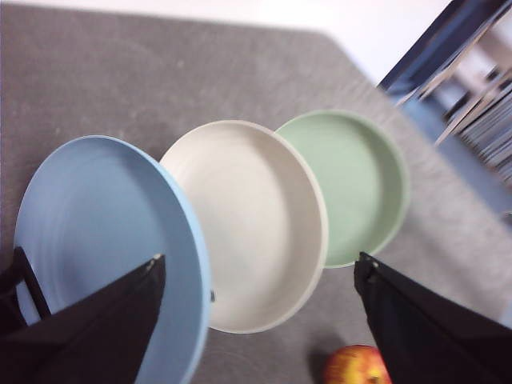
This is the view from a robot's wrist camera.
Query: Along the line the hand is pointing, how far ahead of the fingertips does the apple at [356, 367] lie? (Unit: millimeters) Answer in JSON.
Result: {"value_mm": 166}
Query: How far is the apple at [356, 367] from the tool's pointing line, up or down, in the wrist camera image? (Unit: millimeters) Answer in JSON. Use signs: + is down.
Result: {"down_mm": 220}
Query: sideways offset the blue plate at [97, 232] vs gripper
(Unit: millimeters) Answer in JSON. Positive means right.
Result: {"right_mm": -134}
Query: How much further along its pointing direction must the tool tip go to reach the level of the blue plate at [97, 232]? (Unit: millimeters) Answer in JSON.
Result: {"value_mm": 151}
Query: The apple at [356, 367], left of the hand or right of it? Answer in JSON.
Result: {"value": "right"}
